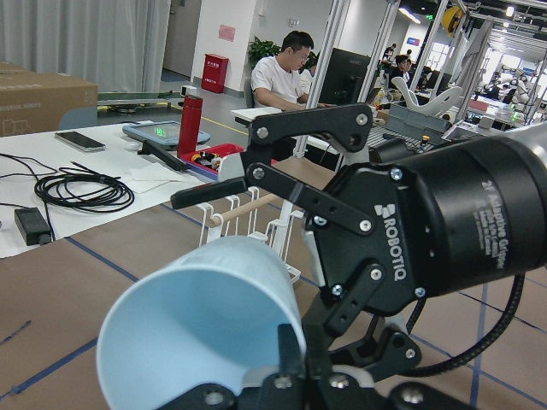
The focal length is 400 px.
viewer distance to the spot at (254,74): 273.5 cm.
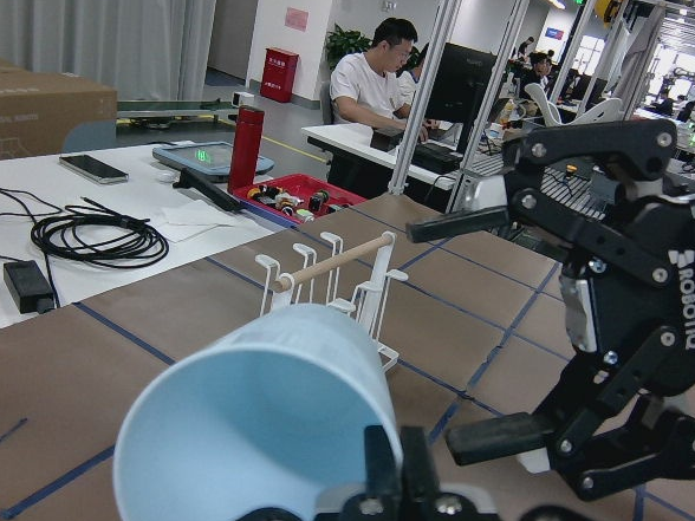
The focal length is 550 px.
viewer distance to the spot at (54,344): 65.1 cm.
